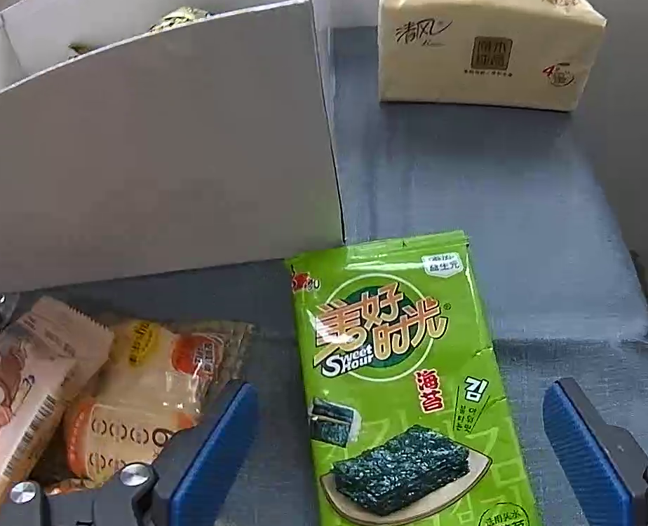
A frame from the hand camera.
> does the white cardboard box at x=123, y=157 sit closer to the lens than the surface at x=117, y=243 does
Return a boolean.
True
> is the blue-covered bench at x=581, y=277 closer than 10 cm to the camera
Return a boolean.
False
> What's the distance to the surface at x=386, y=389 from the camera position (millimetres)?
It's 172 mm away.
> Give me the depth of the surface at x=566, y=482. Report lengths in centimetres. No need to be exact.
14 cm.
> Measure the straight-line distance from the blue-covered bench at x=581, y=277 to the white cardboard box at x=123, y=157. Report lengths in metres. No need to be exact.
Estimated: 0.24 m.
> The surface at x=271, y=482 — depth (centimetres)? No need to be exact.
Roughly 16 cm from the viewpoint.
